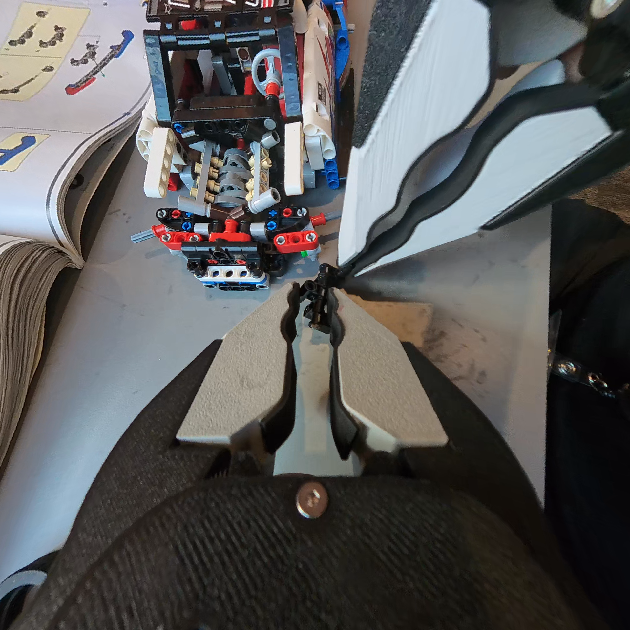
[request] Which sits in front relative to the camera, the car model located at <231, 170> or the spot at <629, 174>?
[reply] the car model located at <231, 170>
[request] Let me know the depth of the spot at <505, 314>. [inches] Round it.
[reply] 6 in
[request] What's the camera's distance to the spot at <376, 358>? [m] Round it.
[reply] 0.09 m
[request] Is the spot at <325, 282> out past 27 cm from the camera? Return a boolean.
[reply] false
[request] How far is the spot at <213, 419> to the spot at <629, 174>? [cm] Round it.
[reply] 149 cm
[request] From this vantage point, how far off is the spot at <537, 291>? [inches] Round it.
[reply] 6 in
